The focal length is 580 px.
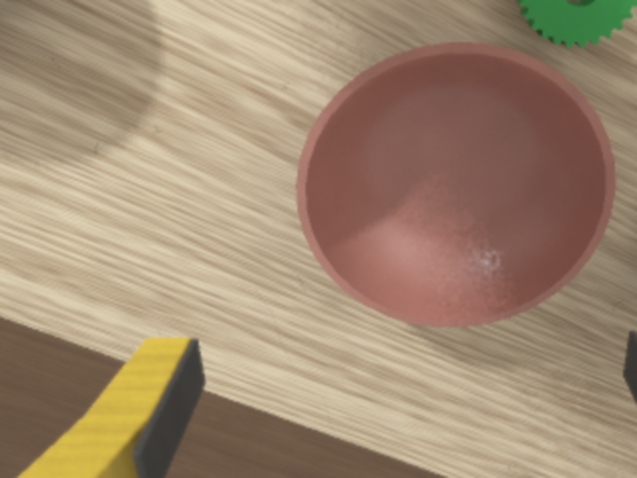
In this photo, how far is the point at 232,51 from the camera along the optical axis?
19.5 cm

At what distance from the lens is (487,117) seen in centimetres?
19.0

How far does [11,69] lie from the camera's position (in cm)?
21.0

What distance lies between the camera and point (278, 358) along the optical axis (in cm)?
26.4

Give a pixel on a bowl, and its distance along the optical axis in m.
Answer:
(455, 185), 0.206 m

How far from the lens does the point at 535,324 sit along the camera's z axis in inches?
9.38

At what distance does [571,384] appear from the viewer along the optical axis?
253 millimetres

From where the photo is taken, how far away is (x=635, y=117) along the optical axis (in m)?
0.186
